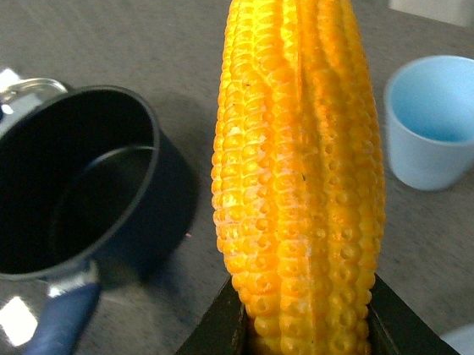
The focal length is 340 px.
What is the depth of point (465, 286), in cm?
23.3
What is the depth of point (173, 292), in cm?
27.9
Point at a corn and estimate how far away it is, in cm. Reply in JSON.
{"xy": [298, 170], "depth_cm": 7.3}
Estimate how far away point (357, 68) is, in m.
0.088
